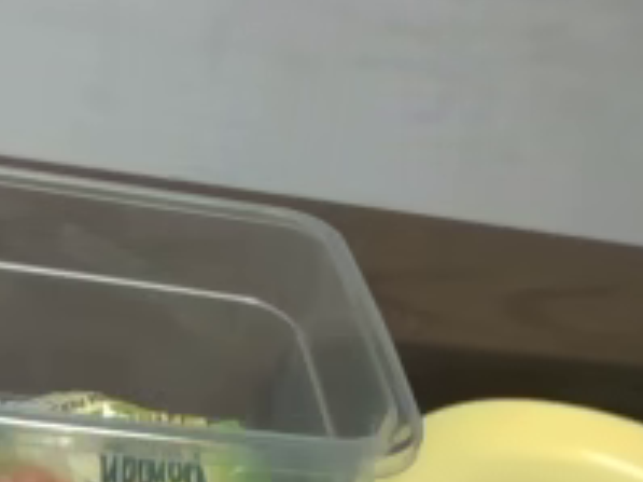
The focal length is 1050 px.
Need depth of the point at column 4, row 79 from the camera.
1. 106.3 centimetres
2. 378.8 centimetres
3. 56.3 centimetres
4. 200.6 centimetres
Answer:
3
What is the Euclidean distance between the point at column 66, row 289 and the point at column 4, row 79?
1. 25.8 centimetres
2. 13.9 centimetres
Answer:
1
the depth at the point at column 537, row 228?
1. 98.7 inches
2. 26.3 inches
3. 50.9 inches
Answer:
2
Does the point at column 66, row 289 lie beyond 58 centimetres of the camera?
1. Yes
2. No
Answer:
2
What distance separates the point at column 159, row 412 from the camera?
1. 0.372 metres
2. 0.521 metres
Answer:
1
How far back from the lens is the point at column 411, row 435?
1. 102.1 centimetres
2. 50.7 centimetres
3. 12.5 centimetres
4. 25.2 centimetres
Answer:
4
